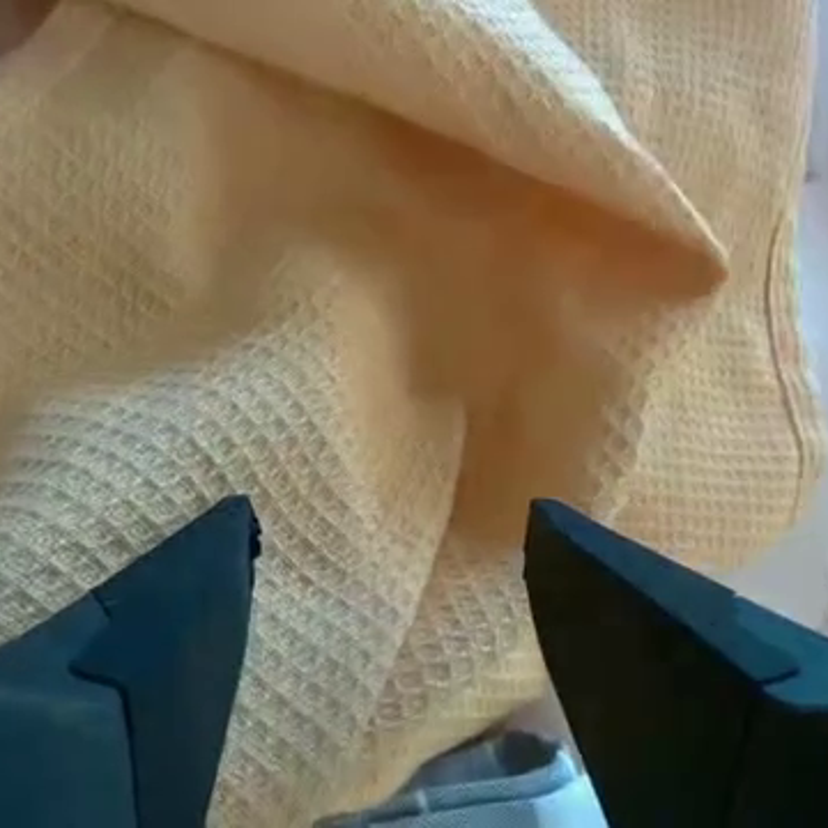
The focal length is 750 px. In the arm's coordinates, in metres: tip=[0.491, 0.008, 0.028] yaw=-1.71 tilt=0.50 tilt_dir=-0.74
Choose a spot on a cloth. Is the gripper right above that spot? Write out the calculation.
Cloth: pixel (451, 341)
Going straight down, the gripper lands at: (305, 511)
Error right in the picture ≈ 0.026 m
Error up in the picture ≈ 0.037 m
Picture right, in the arm's axes = (cos(yaw), sin(yaw)) = (cos(-1.71), sin(-1.71)) = (-0.139, -0.990)
Picture up, in the arm's axes = (-sin(yaw), cos(yaw)) = (0.990, -0.139)
Move = error right × picture right + error up × picture up = 0.026 × (-0.139, -0.990) + 0.037 × (0.990, -0.139) = (0.033, -0.031) m
Target = tip + move = (0.491, 0.008) + (0.033, -0.031) = (0.524, -0.023) m
Length of the move = √(0.033² + (-0.031)²) = 0.045 m
Lined up (within 0.02 m)? 0.045 ≥ 0.02, so no
